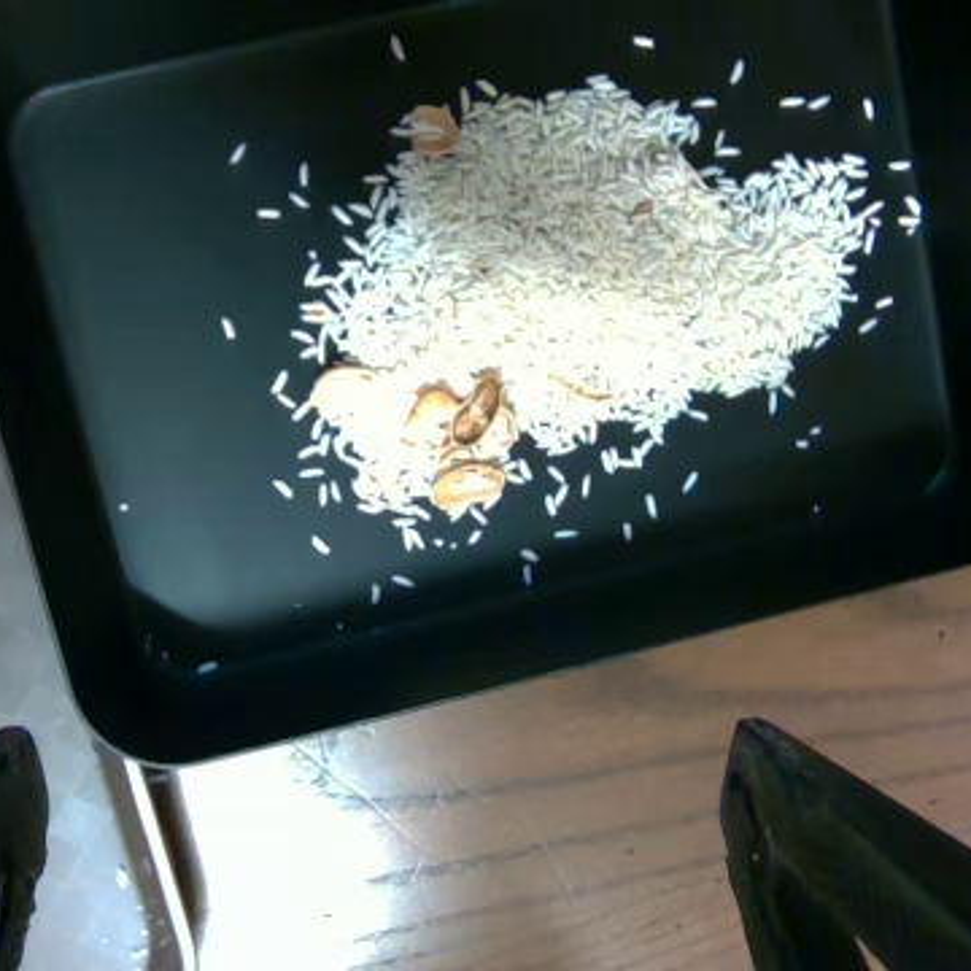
Q1. Compute the lateral displacement of the black tray near (948, 473) from the center of the fingertips.
A1. 0.177 m to the right

Q2. how far away is the black tray near (948, 473) from the camera in this shot
A2. ~0.265 m

